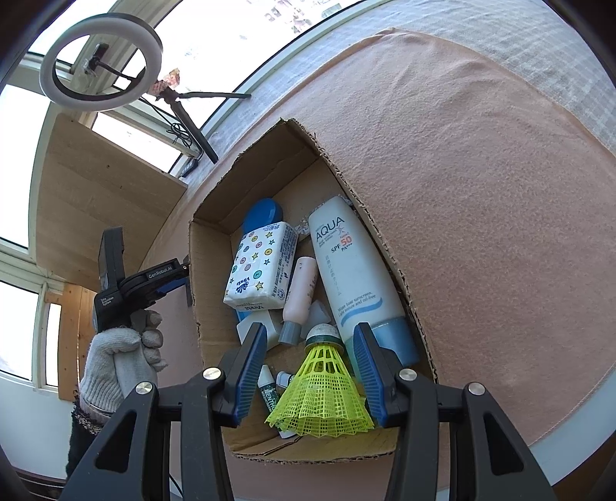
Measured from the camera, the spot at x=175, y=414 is 6.1 centimetres away.
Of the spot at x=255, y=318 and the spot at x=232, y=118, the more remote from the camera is the spot at x=232, y=118.
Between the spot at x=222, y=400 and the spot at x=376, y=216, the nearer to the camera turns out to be the spot at x=222, y=400.
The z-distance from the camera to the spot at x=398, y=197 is 18.3 centimetres.
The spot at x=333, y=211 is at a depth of 18.7 centimetres.
